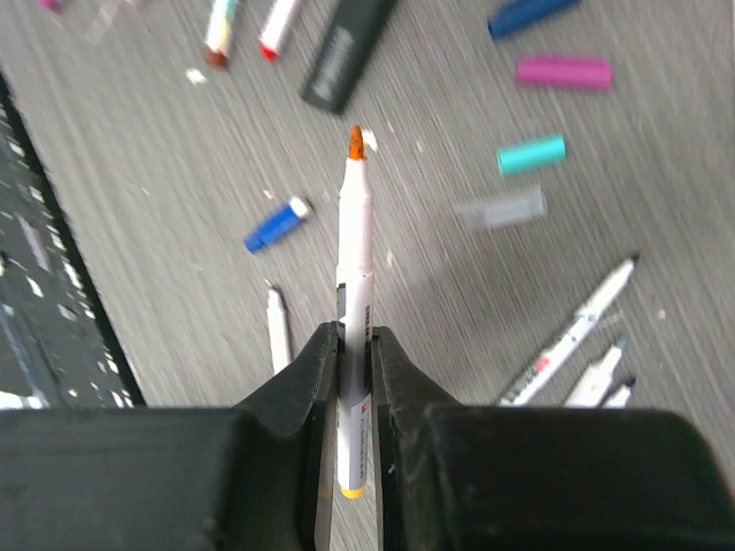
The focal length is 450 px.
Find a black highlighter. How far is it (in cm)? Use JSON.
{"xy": [358, 22], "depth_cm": 21.9}
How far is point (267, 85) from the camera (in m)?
0.246
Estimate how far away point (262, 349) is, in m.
0.261
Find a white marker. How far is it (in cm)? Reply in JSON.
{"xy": [593, 385], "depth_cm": 21.9}
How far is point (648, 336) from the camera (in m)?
0.221
